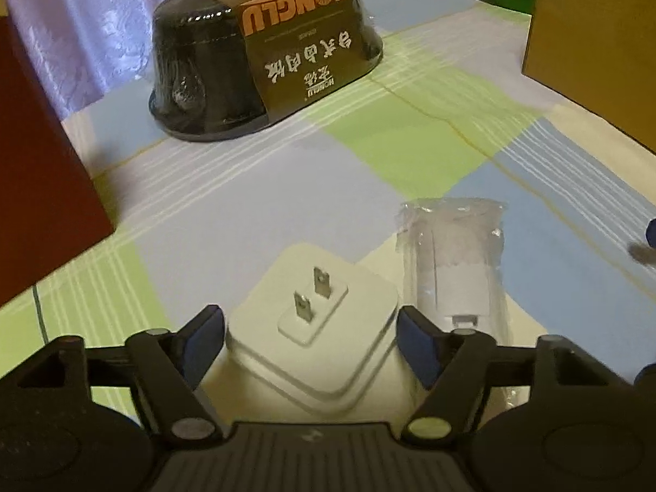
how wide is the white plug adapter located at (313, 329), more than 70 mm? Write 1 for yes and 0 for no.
0
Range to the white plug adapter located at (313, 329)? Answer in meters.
0.142 m.
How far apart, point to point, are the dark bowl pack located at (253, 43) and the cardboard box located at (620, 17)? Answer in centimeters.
26.4 cm.
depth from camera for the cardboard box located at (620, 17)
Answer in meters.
0.200 m.
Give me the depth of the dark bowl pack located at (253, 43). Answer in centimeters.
24.1 cm.
